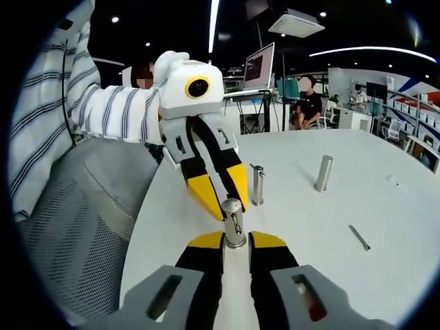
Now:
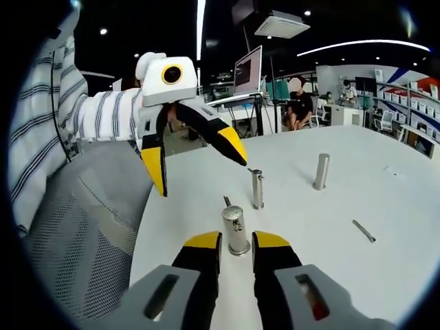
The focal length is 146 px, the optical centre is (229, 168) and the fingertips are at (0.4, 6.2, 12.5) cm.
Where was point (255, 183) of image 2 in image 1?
[256, 180]
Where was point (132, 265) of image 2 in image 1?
[128, 250]
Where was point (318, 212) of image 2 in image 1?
[316, 214]
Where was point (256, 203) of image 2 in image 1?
[256, 199]
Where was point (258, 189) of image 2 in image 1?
[258, 185]
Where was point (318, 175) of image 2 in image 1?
[320, 177]
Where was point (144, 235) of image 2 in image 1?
[142, 222]
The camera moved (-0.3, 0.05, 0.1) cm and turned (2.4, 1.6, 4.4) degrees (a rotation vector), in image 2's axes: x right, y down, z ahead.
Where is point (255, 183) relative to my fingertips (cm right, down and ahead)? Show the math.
Same point in image 1: (256, 180)
Lens distortion: small
Without the rotation = (256, 180) rotated by (-2.4, -1.6, -4.4) degrees = (253, 184)
Shift in x = 253 - 255 = -2 px, too small to triangulate
Estimated depth: about 19.6 cm
Right of the camera = (x - centre x) * depth / focal length = (255 - 229) * 19.6 / 146 = 3.5 cm
Down from the camera = (y - centre y) * depth / focal length = (183 - 168) * 19.6 / 146 = 2.0 cm
Offset = (right, down, depth) - fingertips = (3.5, 2.0, 19.6) - (0.4, 6.2, 12.5) = (3.1, -4.2, 7.1) cm
Between the fingers? no
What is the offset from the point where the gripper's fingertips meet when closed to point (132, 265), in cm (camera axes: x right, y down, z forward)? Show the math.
Same point in image 1: (128, 250)
Lens distortion: too large to triangulate
Estimated depth: about 13.2 cm
Right of the camera: about -13.3 cm
Down from the camera: about 13.3 cm
Offset = (right, down, depth) - fingertips = (-13.3, 13.3, 13.2) - (0.4, 6.2, 12.5) = (-13.7, 7.1, 0.7) cm
Between the fingers? no
